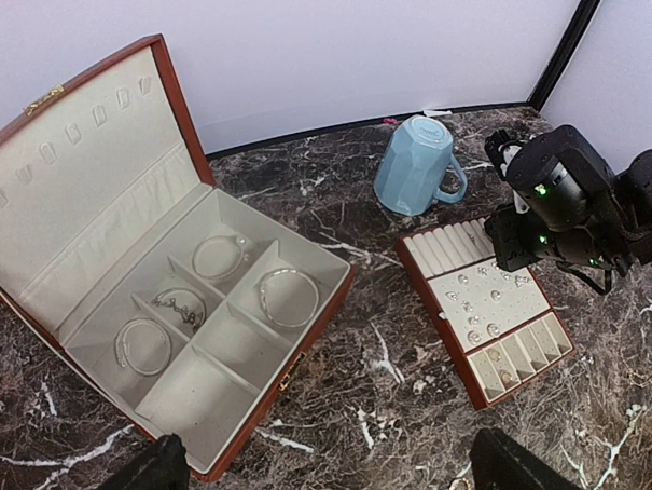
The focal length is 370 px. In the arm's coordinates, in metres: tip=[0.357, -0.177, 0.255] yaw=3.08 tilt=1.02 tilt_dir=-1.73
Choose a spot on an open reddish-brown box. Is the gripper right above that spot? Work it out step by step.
Open reddish-brown box: at (52, 216)
Going straight down, the gripper lands at: (290, 472)
Error right in the picture: about -0.207 m
Error up in the picture: about 0.158 m
Picture right, in the arm's axes = (cos(yaw), sin(yaw)) = (cos(3.08), sin(3.08)) = (-0.998, 0.062)
Picture up, in the arm's axes = (-sin(yaw), cos(yaw)) = (-0.062, -0.998)
Move = error right * picture right + error up * picture up = -0.207 * (-0.998, 0.062) + 0.158 * (-0.062, -0.998) = (0.197, -0.171) m
Goal = tip + move = (0.357, -0.177) + (0.197, -0.171) = (0.554, -0.348) m
Distance to move = sqrt(0.197^2 + (-0.171)^2) = 0.261 m
Lined up (within 0.02 m)? 0.261 >= 0.02, so no
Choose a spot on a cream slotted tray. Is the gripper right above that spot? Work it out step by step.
Cream slotted tray: at (440, 325)
Going straight down, the gripper lands at: (290, 472)
Error right in the picture: about 0.154 m
Error up in the picture: about 0.146 m
Picture right, in the arm's axes = (cos(yaw), sin(yaw)) = (cos(3.08), sin(3.08)) = (-0.998, 0.062)
Picture up, in the arm's axes = (-sin(yaw), cos(yaw)) = (-0.062, -0.998)
Move = error right * picture right + error up * picture up = 0.154 * (-0.998, 0.062) + 0.146 * (-0.062, -0.998) = (-0.163, -0.136) m
Goal = tip + move = (0.357, -0.177) + (-0.163, -0.136) = (0.194, -0.313) m
Distance to move = sqrt((-0.163)^2 + (-0.136)^2) = 0.212 m
Lined up (within 0.02 m)? 0.212 >= 0.02, so no
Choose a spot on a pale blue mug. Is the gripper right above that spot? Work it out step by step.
Pale blue mug: at (418, 164)
Going straight down, the gripper lands at: (290, 472)
Error right in the picture: about 0.128 m
Error up in the picture: about 0.306 m
Picture right, in the arm's axes = (cos(yaw), sin(yaw)) = (cos(3.08), sin(3.08)) = (-0.998, 0.062)
Picture up, in the arm's axes = (-sin(yaw), cos(yaw)) = (-0.062, -0.998)
Move = error right * picture right + error up * picture up = 0.128 * (-0.998, 0.062) + 0.306 * (-0.062, -0.998) = (-0.147, -0.297) m
Goal = tip + move = (0.357, -0.177) + (-0.147, -0.297) = (0.210, -0.474) m
Distance to move = sqrt((-0.147)^2 + (-0.297)^2) = 0.331 m
Lined up (within 0.02 m)? 0.331 >= 0.02, so no
